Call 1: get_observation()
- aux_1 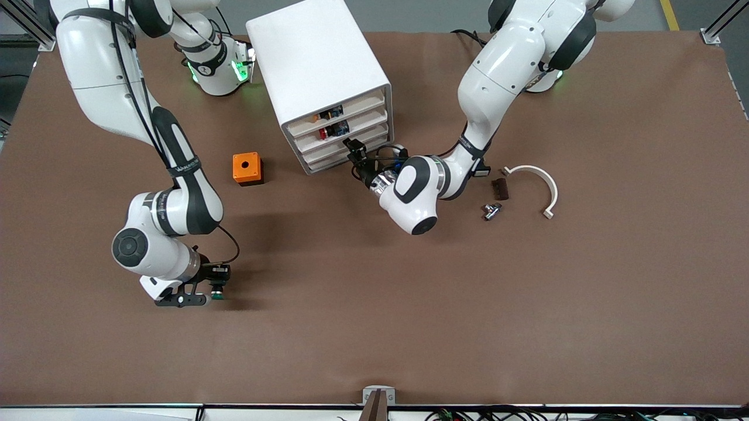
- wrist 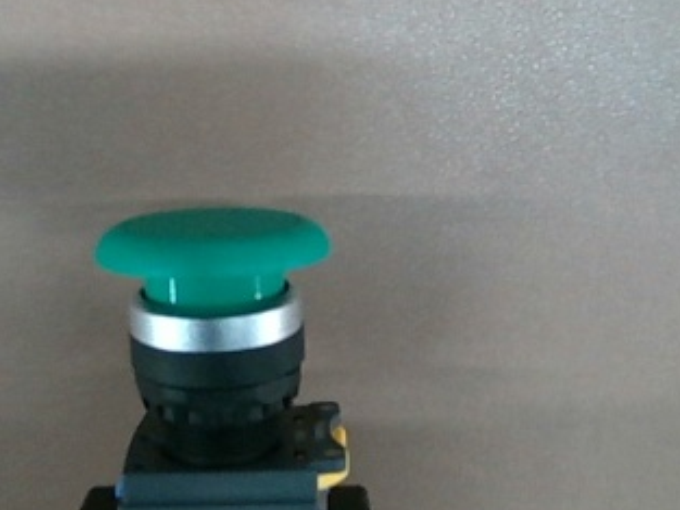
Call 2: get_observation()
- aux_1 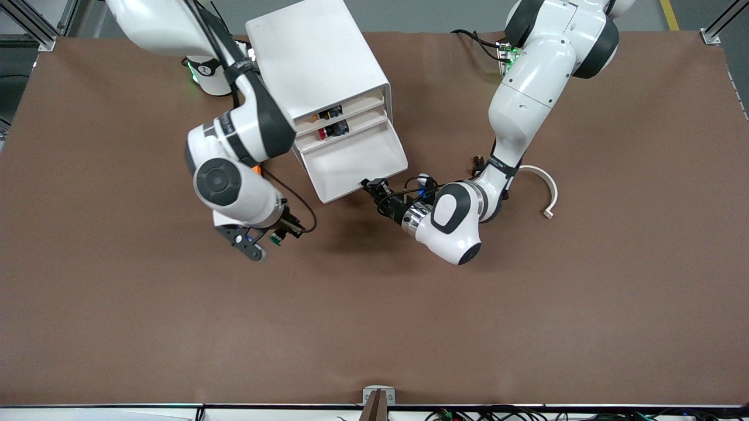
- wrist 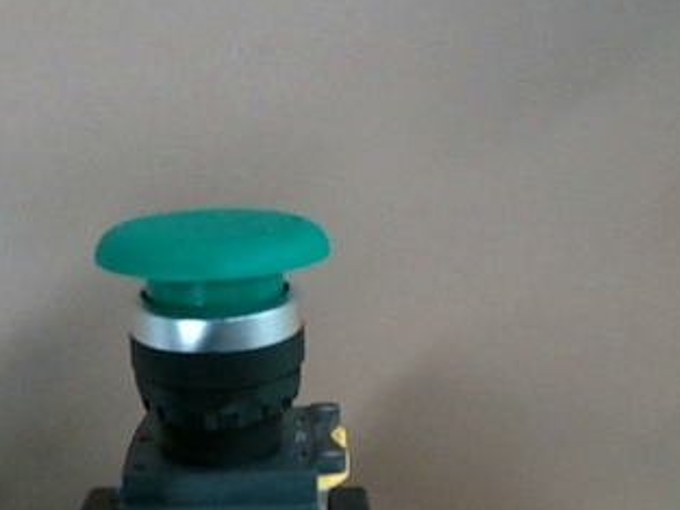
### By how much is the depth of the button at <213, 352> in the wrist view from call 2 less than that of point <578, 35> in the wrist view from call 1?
3.9 cm

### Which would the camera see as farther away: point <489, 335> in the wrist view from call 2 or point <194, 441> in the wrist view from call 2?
point <489, 335> in the wrist view from call 2

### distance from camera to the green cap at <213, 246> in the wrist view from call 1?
about 13.1 cm

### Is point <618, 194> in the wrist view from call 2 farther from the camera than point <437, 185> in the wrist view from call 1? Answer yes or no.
yes

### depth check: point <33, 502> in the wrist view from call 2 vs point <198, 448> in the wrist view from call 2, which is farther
point <33, 502> in the wrist view from call 2

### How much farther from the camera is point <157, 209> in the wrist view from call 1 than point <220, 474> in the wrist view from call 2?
3.9 cm

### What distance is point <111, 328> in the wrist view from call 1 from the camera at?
about 17.9 cm

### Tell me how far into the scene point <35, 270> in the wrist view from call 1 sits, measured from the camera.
about 17.6 cm

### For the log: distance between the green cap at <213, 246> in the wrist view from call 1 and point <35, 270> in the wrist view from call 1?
about 6.5 cm

